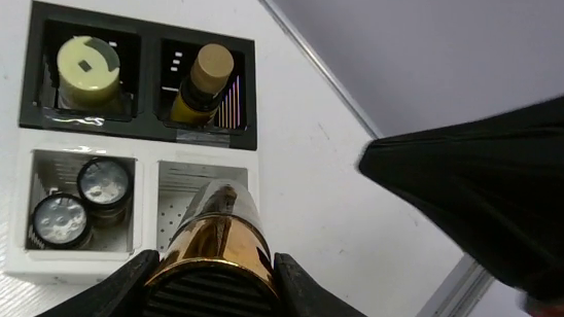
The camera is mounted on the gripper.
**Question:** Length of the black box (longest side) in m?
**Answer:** Approximately 0.188 m

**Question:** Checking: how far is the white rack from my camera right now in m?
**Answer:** Approximately 0.345 m

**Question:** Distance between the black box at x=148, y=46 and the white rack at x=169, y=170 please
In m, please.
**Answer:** Approximately 0.105 m

